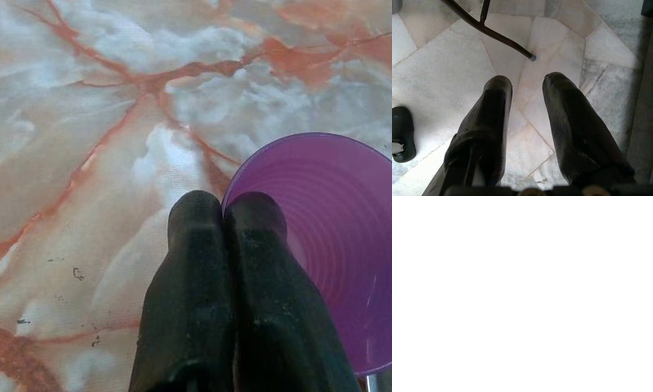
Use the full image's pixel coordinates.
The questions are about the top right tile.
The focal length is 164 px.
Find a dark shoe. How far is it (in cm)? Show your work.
Location: (402, 133)
Opposite edges: (404, 106), (404, 162)
Size in the image = 162 - 106 = 56 px
Actual size ≈ 19.3 cm
Distance = focal length · actual size / size in the image = 164 · 19.3 / 56 = 56.5 cm
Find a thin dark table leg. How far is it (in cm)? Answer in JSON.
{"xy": [493, 32], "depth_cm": 46.9}
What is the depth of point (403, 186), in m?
0.596
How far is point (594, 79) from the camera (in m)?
0.684
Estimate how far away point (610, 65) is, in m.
0.692
